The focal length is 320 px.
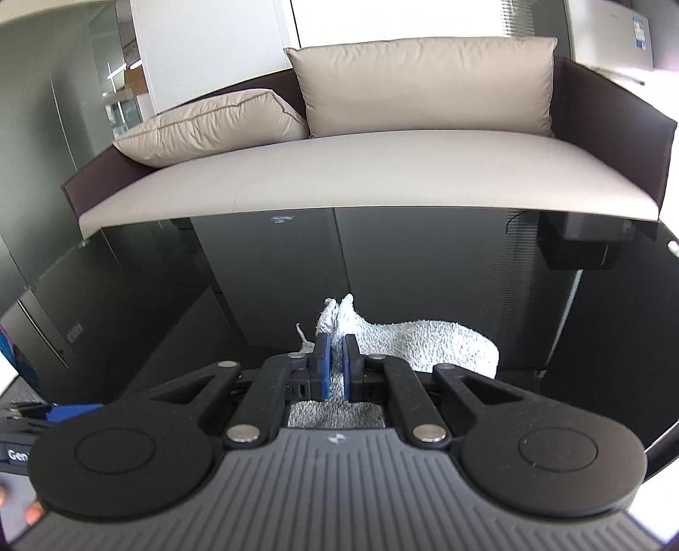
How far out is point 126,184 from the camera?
1310 mm

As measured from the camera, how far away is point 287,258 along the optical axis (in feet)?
1.190

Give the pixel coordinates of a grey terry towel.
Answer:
(420, 339)

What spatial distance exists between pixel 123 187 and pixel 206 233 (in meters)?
1.271

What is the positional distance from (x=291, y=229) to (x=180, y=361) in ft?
0.765

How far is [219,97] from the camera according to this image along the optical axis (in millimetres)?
1054

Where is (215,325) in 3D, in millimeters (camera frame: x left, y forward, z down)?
(120, 287, 54)

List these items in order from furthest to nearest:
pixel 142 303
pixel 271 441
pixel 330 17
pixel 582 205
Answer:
pixel 330 17, pixel 582 205, pixel 142 303, pixel 271 441

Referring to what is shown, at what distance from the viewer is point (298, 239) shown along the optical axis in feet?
1.303

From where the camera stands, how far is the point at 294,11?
109.1cm

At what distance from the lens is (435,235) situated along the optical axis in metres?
0.345

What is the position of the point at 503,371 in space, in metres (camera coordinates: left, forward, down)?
(-0.114, 0.190, 0.071)

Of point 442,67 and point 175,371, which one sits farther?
point 442,67

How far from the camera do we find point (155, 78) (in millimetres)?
1413

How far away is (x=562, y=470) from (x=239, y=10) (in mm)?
1796

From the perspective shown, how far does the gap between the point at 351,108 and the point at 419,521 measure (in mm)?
1144

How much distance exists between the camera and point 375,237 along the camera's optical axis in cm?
36.4

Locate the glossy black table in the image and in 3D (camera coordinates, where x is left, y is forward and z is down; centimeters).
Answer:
(446, 263), at (-10.6, 30.1, -0.6)

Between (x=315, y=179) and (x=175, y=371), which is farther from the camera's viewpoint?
(x=315, y=179)
